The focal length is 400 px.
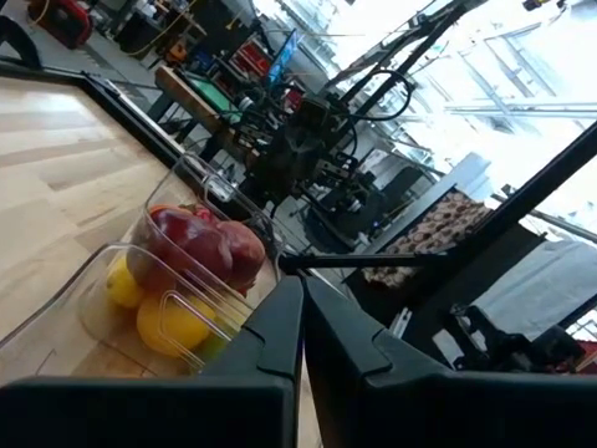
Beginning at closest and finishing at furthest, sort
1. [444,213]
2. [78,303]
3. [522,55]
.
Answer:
[78,303], [522,55], [444,213]

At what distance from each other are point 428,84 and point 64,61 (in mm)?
3869

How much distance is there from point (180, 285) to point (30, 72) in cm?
46.1

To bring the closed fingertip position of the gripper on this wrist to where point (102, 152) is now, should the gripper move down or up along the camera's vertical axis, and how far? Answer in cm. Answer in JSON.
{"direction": "up", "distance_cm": 12.4}

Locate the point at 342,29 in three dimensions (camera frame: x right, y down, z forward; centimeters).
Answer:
(46.3, -207.9, 435.3)

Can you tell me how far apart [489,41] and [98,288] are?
15.060 ft

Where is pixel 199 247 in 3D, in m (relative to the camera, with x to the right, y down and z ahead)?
(-0.075, 0.018, 0.302)

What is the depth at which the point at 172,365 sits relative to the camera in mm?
345

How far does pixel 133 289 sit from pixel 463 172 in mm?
4845

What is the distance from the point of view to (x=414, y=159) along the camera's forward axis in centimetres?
506.8

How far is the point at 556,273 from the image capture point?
2794 mm

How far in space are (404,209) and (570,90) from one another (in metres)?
1.93

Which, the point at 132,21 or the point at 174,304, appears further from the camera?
the point at 132,21

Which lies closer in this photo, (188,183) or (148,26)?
(188,183)

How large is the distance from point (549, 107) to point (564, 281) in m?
2.06

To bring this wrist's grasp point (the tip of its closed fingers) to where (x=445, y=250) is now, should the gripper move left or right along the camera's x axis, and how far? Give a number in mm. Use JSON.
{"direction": "right", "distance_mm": 279}

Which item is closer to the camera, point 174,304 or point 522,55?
point 174,304

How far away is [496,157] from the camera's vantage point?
461.6cm

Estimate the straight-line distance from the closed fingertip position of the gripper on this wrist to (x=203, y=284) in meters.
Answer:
0.22

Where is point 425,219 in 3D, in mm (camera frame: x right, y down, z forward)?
(1400, -47, 4572)

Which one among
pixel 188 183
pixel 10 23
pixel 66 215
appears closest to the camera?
pixel 66 215

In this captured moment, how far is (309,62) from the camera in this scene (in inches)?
175.89

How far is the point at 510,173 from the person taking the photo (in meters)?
4.40

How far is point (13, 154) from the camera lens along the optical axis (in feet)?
1.29

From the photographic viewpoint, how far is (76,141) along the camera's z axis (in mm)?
527

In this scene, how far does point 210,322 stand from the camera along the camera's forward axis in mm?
344

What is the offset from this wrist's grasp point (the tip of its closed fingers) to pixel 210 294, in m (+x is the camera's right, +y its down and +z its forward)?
(-0.075, 0.038, 0.218)
